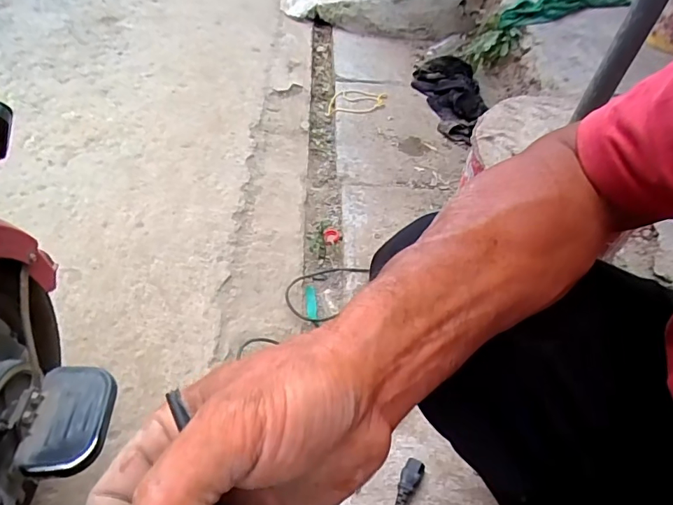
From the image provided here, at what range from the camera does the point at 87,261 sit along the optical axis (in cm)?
89.5

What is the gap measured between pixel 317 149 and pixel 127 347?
743mm

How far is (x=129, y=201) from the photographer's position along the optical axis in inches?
40.80

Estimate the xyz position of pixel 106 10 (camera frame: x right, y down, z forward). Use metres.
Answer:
(-0.868, -0.913, 1.766)

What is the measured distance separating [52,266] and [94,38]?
1.458m

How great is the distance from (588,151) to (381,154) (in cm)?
101.9

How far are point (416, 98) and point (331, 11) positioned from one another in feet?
2.118

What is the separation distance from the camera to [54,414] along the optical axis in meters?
0.455

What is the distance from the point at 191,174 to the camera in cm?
112.0

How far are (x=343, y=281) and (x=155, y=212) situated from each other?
437 mm

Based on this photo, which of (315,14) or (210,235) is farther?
(315,14)

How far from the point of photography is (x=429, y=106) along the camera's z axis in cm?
149.5

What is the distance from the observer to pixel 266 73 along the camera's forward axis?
1542 millimetres

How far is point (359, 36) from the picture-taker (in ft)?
5.889

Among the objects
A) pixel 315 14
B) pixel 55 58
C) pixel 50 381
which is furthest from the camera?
pixel 315 14

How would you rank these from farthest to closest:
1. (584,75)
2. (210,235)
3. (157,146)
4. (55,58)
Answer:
(55,58)
(584,75)
(157,146)
(210,235)

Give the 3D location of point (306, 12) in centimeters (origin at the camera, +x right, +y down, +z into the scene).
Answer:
(-12.5, -99.1, 192.7)

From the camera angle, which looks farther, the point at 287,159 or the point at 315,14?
the point at 315,14

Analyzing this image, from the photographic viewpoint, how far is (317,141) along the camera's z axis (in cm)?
132.4

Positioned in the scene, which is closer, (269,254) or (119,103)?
(269,254)

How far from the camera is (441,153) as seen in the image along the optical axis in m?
1.327

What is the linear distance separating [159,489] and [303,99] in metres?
1.426

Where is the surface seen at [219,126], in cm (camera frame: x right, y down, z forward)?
(-31.9, -34.4, 127.4)
